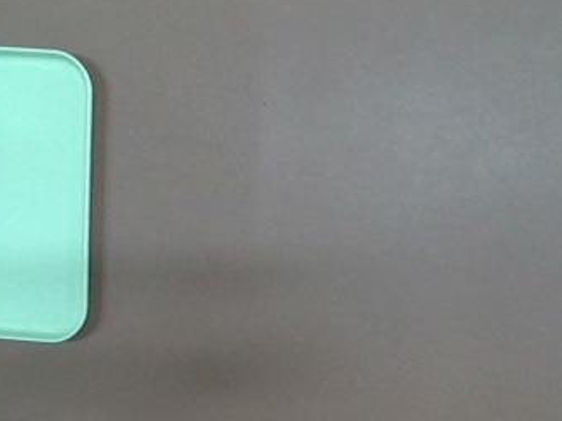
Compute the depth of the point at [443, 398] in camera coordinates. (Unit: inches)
Approx. 23.3 in
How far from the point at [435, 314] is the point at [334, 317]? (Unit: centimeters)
Approx. 9.3 cm
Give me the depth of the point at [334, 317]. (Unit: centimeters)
Approx. 59.8 cm
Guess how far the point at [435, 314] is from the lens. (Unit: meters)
Approx. 0.590 m
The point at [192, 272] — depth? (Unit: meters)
Approx. 0.608 m
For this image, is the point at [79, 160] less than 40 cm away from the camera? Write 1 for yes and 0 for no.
0
